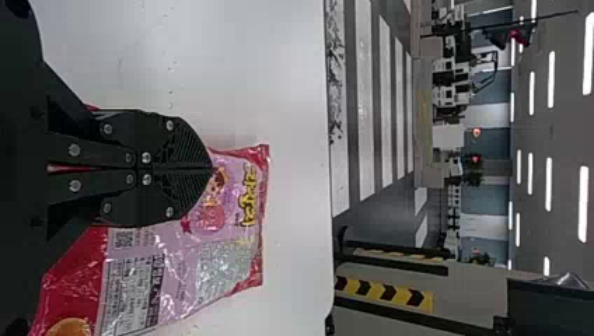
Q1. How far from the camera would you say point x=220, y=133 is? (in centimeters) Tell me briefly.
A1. Point x=220, y=133 is at a depth of 37.4 centimeters.

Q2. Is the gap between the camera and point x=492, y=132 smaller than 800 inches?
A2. yep

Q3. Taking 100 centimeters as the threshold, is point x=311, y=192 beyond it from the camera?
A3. nope

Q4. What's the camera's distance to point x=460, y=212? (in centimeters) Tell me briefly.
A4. From where the picture was taken, point x=460, y=212 is about 1321.2 centimeters away.

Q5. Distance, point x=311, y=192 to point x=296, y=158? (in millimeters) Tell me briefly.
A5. A string stretched from point x=311, y=192 to point x=296, y=158 would measure 87 millimeters.

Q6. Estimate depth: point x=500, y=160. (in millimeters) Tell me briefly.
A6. From the viewpoint of this photo, point x=500, y=160 is 12405 millimeters away.

